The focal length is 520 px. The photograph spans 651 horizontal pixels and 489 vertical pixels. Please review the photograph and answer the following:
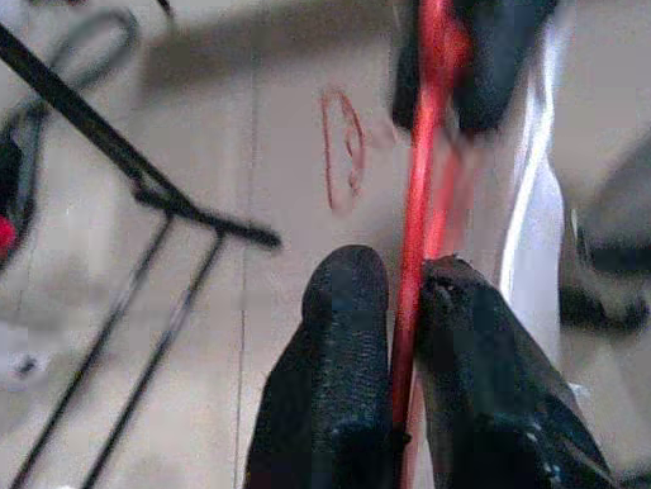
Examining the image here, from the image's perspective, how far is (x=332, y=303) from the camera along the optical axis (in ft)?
0.250

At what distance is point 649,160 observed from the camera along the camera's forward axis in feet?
1.457

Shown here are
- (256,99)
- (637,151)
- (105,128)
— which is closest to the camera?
(637,151)

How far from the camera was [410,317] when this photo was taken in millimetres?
82

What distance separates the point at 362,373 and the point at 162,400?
3.308 feet

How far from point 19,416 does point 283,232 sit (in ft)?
2.098

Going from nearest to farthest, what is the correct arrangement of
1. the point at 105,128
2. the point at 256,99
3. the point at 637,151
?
the point at 637,151 < the point at 105,128 < the point at 256,99

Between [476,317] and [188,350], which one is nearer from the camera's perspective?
[476,317]

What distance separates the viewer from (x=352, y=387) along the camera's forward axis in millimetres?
63

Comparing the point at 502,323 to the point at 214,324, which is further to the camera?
the point at 214,324

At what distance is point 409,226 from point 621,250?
0.539m

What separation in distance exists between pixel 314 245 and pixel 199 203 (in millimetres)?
302

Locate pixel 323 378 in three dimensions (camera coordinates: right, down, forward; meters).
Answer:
(0.000, 0.016, 0.064)

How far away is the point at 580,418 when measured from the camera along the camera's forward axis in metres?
0.063

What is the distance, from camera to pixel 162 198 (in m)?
1.151

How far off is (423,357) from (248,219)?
1.037 meters

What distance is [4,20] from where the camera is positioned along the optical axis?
2.310ft

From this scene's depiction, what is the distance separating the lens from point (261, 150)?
1.168 meters

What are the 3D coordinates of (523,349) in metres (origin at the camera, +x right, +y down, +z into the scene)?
(0.026, 0.014, 0.066)

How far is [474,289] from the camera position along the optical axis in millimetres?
77

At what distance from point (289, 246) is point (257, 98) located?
0.415m

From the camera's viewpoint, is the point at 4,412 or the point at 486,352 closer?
the point at 486,352

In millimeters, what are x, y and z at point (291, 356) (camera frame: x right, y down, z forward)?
(-4, 15, 70)
